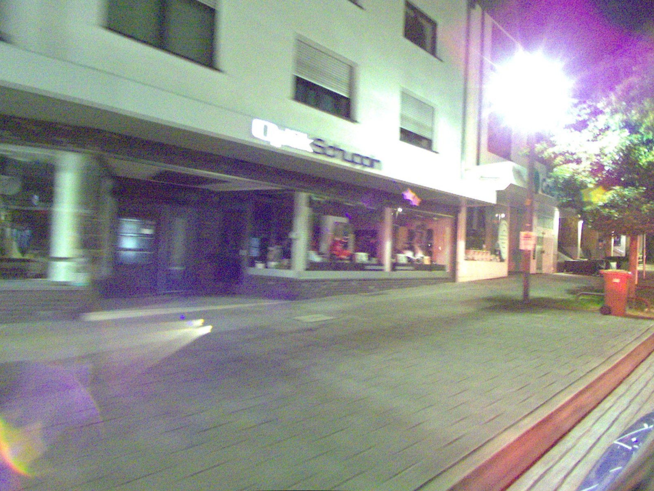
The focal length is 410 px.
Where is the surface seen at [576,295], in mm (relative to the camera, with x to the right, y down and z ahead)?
(6829, 1322, 11624)

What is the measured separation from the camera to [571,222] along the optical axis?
80.6ft

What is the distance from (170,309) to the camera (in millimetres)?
7225

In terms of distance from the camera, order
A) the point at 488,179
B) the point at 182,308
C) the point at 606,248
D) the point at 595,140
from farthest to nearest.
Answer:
the point at 606,248, the point at 488,179, the point at 595,140, the point at 182,308

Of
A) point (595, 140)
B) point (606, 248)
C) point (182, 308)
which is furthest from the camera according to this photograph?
point (606, 248)

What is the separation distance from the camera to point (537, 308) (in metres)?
9.05

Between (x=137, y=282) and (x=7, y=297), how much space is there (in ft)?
11.1

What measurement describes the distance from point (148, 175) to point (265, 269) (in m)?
3.37

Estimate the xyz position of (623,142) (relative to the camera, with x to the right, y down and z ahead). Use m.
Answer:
(6.80, -2.28, 9.77)

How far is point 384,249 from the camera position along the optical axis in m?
12.2

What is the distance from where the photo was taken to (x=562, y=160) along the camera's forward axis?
1161 centimetres

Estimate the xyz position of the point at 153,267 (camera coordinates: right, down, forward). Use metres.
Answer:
(-4.12, 0.50, 9.40)

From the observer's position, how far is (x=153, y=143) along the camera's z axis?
22.9 feet

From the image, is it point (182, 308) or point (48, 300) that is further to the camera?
point (182, 308)

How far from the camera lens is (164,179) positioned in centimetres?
918

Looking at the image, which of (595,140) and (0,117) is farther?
(595,140)

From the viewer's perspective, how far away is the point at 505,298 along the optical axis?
34.7 ft

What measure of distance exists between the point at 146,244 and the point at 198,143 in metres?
3.26

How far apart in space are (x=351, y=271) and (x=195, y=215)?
4288 mm

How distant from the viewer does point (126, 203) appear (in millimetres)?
8946

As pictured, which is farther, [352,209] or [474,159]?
[352,209]

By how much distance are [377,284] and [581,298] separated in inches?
203

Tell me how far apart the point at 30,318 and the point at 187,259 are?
4.37 meters
